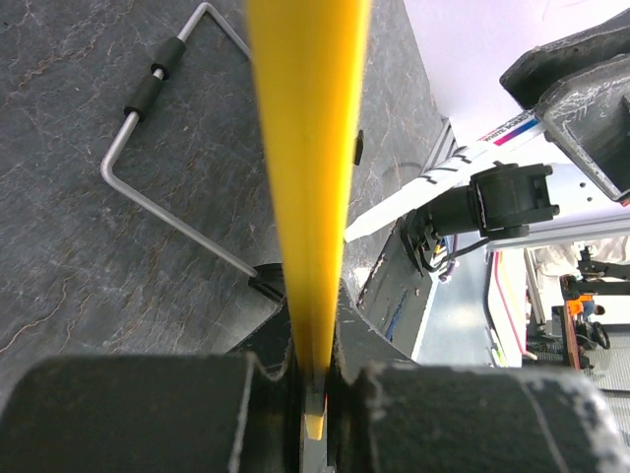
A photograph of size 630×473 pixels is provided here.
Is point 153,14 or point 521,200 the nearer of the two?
point 153,14

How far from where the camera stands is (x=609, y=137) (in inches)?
5.76

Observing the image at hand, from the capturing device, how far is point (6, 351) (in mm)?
141

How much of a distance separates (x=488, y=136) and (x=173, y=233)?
0.525ft

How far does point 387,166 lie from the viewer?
1.542 ft

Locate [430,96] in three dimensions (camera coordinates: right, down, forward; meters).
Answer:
(0.195, -0.251, 0.683)

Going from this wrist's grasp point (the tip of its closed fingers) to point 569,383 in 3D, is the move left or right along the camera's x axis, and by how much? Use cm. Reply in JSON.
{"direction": "right", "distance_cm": 2.3}

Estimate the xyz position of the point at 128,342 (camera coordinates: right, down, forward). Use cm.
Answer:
(-9.0, 4.9, 17.8)

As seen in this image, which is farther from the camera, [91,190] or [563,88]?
[91,190]

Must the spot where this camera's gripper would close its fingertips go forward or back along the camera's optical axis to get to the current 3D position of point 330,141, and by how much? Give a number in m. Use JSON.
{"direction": "back", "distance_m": 0.106}

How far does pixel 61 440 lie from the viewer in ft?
0.10

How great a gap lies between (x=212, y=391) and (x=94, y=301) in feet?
0.54

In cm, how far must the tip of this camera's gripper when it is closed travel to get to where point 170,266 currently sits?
9.4

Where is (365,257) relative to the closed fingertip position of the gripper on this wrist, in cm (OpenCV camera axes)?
(4.7, 0.1, 23.7)

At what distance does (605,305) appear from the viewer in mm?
3172

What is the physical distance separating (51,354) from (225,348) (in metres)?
0.09

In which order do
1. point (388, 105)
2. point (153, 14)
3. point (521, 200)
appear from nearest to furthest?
1. point (153, 14)
2. point (521, 200)
3. point (388, 105)

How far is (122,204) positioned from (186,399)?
0.588 ft

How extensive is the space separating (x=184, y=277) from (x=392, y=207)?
0.12 metres

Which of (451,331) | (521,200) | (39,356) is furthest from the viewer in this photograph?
(451,331)

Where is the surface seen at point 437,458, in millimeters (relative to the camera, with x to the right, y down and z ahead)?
(9, 16, 28)

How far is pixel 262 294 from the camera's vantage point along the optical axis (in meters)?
0.26

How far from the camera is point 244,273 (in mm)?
246

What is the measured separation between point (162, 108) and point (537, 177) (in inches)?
15.82

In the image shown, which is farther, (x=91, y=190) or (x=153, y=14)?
(x=153, y=14)

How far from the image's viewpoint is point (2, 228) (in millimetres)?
145

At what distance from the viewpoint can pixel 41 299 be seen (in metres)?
0.15
